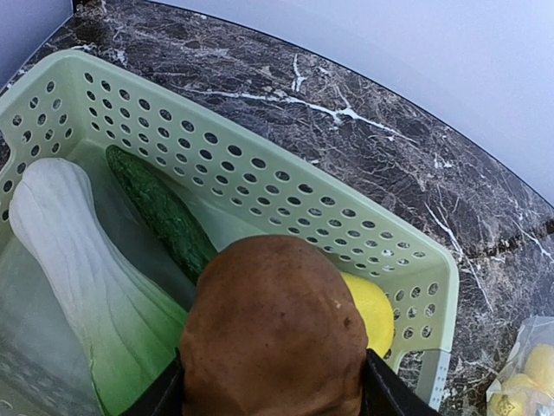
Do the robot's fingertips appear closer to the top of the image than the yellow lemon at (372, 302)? no
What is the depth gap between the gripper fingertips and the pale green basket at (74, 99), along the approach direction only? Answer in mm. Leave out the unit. 114
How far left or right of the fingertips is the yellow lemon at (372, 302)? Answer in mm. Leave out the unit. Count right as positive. +59
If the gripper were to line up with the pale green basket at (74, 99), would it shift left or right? left
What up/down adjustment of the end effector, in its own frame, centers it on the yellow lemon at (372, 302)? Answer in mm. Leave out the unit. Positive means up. -32
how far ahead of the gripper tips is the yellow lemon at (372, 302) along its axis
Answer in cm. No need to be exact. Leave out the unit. 7
